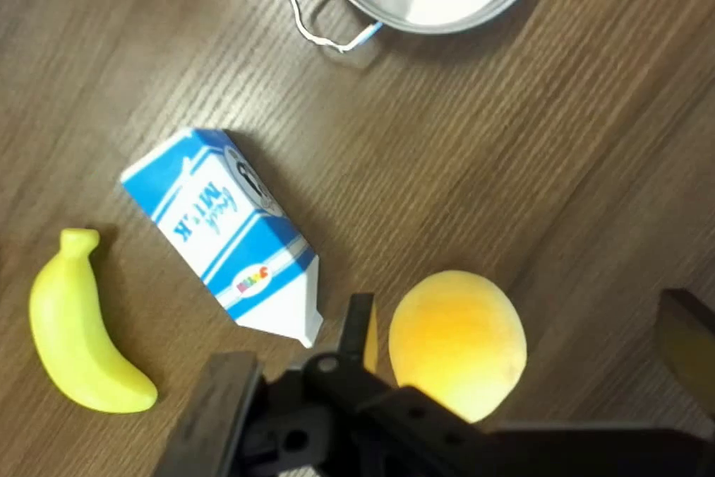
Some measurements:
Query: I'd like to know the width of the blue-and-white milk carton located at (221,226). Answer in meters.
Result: 0.046 m
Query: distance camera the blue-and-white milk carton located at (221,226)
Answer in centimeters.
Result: 21.5 cm
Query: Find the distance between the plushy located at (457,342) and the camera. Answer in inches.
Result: 8.1 in
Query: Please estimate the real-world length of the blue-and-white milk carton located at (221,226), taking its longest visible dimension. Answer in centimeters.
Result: 10.5 cm
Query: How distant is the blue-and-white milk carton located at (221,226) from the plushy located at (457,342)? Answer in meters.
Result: 0.109 m
